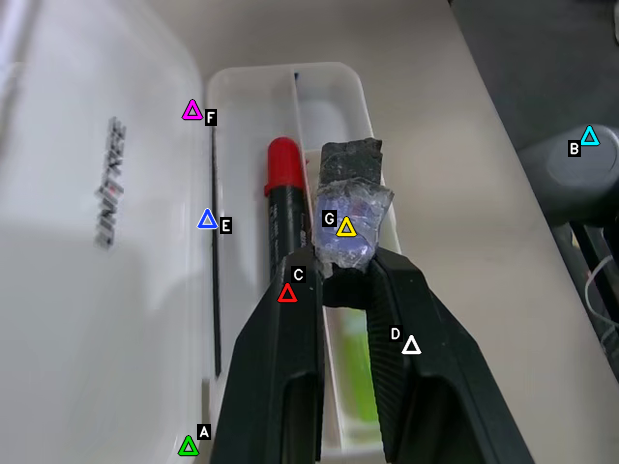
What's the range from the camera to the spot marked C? 2.9 inches
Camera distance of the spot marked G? 3.6 inches
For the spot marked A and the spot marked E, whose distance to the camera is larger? The spot marked E
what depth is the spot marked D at 2.5 inches
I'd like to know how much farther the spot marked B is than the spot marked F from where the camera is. 5.5 inches
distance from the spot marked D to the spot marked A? 4.6 inches
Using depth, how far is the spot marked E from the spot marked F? 2.5 inches
